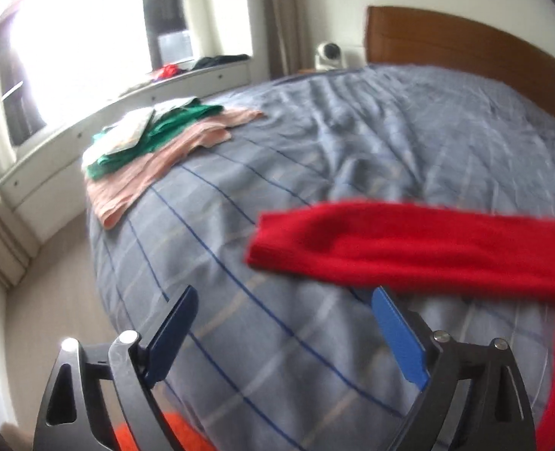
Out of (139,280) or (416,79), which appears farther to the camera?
(416,79)

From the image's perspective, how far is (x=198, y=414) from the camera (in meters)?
0.101

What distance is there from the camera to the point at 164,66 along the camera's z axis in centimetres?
189.0

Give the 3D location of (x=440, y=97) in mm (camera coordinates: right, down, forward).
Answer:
(671, -530, 692)

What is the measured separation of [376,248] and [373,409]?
11.9 centimetres

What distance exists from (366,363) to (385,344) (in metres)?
0.017

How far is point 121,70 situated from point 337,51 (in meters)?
2.118

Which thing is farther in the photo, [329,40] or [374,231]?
[329,40]

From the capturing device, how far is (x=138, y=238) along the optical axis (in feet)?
0.734

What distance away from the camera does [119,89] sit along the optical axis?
5.460 ft

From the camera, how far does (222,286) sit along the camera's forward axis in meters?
0.166

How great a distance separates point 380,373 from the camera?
11.0cm

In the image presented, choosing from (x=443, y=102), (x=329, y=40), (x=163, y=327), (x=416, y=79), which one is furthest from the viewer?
(x=329, y=40)

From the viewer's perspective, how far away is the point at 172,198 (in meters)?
0.254

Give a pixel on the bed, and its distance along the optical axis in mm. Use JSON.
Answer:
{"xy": [324, 153], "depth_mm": 300}

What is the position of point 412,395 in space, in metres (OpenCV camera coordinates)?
(0.079, 0.102, 0.095)

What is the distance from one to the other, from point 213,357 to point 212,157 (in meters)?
0.261

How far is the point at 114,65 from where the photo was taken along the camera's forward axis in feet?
4.946

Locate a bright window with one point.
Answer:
(80, 31)
